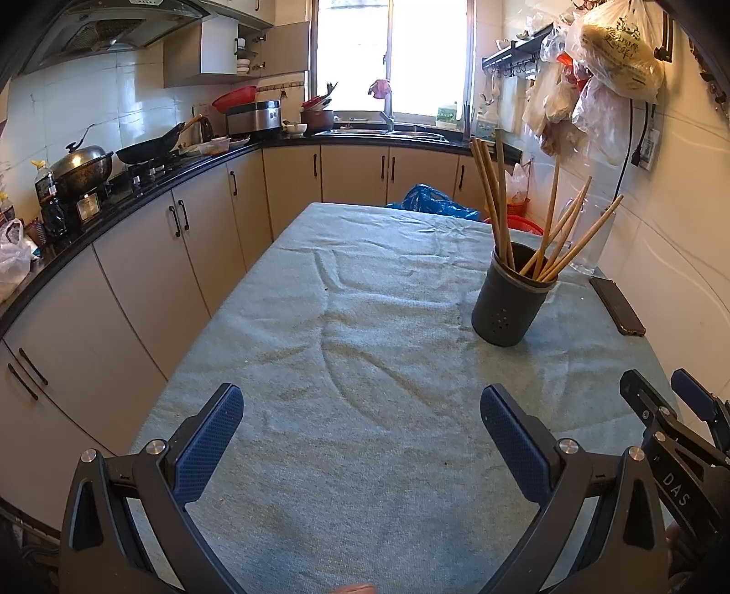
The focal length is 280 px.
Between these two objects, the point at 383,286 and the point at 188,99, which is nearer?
the point at 383,286

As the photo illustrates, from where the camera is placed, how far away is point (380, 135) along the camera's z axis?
135.2 centimetres

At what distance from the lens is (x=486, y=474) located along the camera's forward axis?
0.622 ft

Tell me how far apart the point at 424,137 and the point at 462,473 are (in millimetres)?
1656

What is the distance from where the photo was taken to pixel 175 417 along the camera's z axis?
0.690ft

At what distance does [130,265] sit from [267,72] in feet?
5.734

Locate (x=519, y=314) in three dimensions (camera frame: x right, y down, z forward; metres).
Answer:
(0.171, 0.011, 0.272)

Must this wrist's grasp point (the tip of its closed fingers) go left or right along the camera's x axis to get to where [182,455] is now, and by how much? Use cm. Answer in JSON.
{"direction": "left", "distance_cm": 5.3}

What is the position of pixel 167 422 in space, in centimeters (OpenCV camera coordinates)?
(-18.8, 11.4, 20.4)

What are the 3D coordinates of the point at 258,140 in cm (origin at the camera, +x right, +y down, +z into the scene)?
(-59.5, -93.4, 132.6)

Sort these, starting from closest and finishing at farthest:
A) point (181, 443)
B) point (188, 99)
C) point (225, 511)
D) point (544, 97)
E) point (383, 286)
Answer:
point (181, 443)
point (225, 511)
point (383, 286)
point (544, 97)
point (188, 99)

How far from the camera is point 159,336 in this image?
2.778 ft

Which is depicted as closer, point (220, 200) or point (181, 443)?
point (181, 443)

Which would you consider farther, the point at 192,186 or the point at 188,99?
the point at 188,99

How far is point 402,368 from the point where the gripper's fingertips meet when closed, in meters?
0.158

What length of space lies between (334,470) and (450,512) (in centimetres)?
10.0

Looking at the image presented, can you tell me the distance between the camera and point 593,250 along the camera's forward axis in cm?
43.3

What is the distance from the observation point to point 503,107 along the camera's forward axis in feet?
4.127

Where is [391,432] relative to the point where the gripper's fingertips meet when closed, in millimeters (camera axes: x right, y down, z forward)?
(25, 77, 94)

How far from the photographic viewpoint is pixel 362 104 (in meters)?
1.659

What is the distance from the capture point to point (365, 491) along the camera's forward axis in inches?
7.18

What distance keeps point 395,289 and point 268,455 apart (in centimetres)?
26.5

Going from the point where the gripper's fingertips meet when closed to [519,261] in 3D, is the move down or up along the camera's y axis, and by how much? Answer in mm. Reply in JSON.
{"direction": "up", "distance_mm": 87}

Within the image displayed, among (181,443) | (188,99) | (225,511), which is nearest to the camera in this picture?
(181,443)

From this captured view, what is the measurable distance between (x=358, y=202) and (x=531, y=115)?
103.8 cm

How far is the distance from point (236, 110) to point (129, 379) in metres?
1.458

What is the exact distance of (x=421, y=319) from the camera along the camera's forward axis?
33.8 cm
